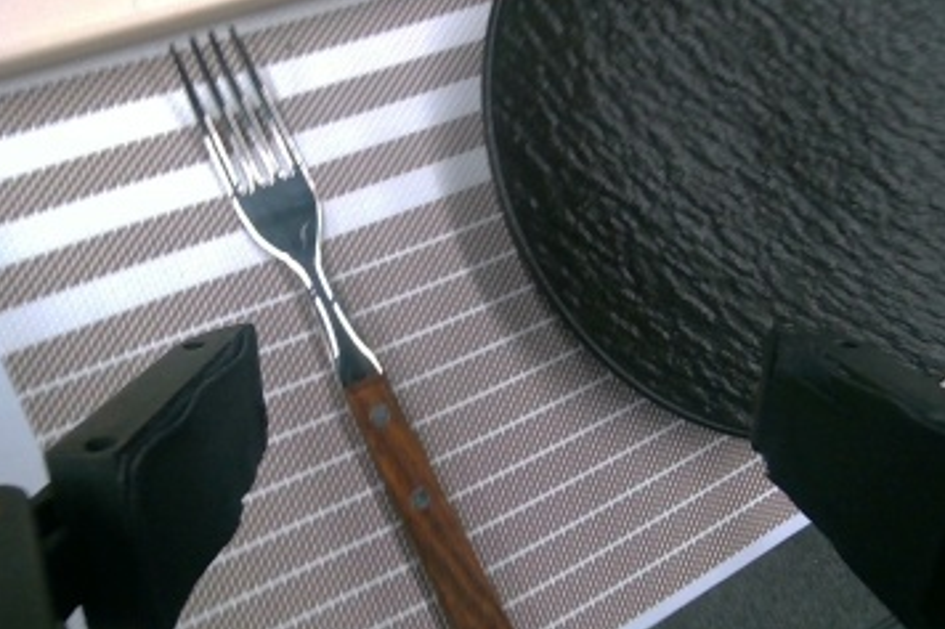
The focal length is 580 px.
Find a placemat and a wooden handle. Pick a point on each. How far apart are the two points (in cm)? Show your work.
Placemat: pixel (619, 505), depth ≈ 19.3 cm
Wooden handle: pixel (465, 593), depth ≈ 17.1 cm
Difference in the image plane ≈ 5.5 cm
Depth difference = 19.3 - 17.1 = 2.2 cm
Distance = sqrt(difference in the image plane^2 + depth difference^2) = sqrt(5.5^2 + 2.2^2) = 5.9 cm
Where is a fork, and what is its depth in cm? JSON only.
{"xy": [250, 147], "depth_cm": 17.2}
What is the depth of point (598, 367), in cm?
19.5
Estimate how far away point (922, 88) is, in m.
0.22
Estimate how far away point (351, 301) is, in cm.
17.7
